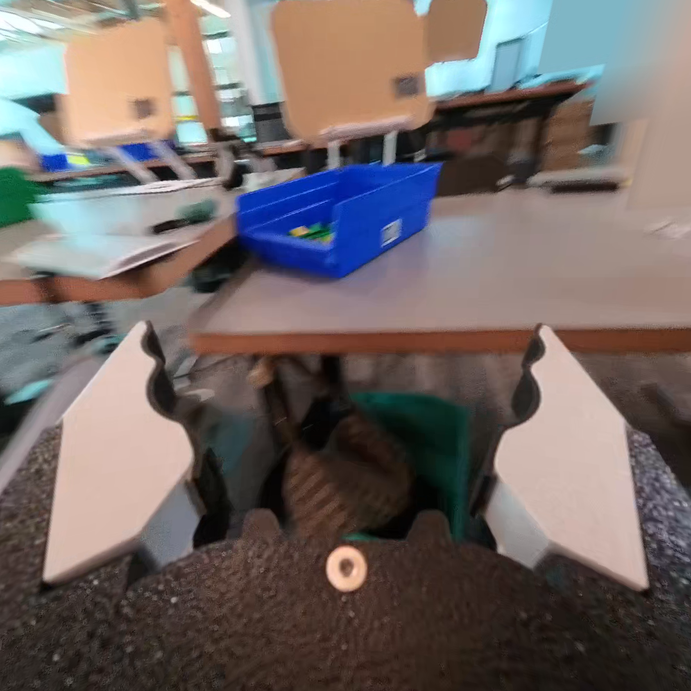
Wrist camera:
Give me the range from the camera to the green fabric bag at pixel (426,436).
The camera sees the green fabric bag at pixel (426,436) at a depth of 83.0 centimeters.
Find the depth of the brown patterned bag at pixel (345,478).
In this image, the depth of the brown patterned bag at pixel (345,478) is roughly 57.8 centimeters.
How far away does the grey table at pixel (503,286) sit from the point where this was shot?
Relative to the camera, the grey table at pixel (503,286) sits at a depth of 40.2 centimeters.
